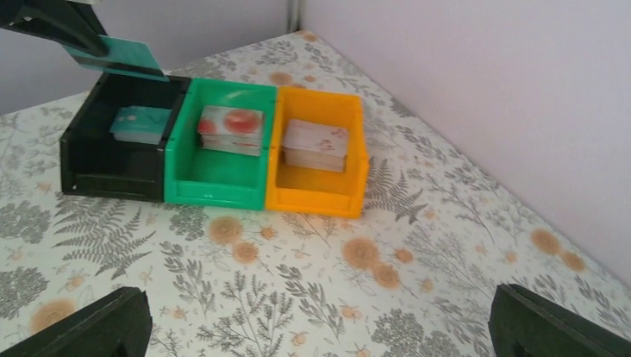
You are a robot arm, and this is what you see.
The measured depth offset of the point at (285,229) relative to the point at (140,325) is 382 mm.
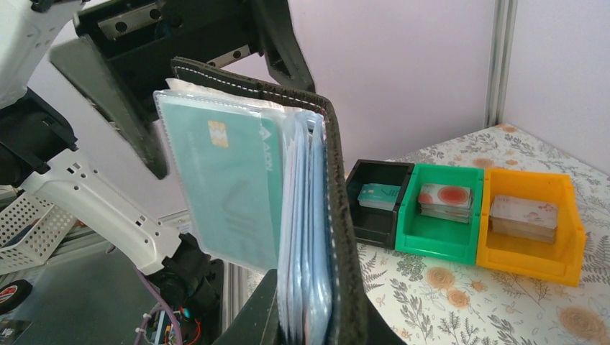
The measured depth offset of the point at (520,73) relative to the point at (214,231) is 556 mm.
